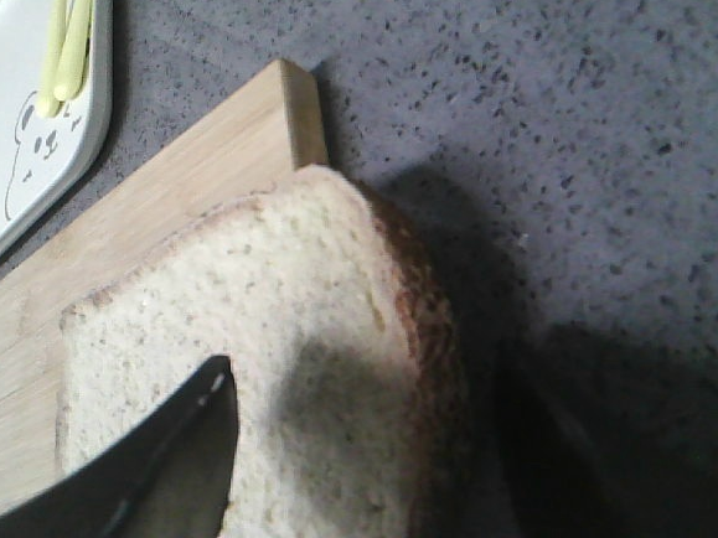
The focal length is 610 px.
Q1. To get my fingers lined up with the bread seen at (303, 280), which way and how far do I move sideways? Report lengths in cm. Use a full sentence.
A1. Centering the tool tip on the bread seen at (303, 280) calls for a sideways translation of 1.6cm to the left.

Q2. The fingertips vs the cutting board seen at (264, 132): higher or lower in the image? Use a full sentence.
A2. The fingertips are lower in the image.

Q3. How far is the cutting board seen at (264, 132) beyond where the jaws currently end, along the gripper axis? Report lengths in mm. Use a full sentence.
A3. Along where the gripper points, the separation between its tips and the cutting board seen at (264, 132) is 92mm.

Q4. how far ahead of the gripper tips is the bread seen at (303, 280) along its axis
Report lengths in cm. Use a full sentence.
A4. The forward offset of the bread seen at (303, 280) from the gripper's fingertips along the gripper's axis is 2.6cm.

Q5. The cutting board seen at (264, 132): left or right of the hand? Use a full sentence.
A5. To line up with the cutting board seen at (264, 132), the gripper must shift left.

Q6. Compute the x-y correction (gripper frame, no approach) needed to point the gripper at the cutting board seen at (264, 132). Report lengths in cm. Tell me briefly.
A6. Move the gripper 3.3cm to the left and 3.1cm up.

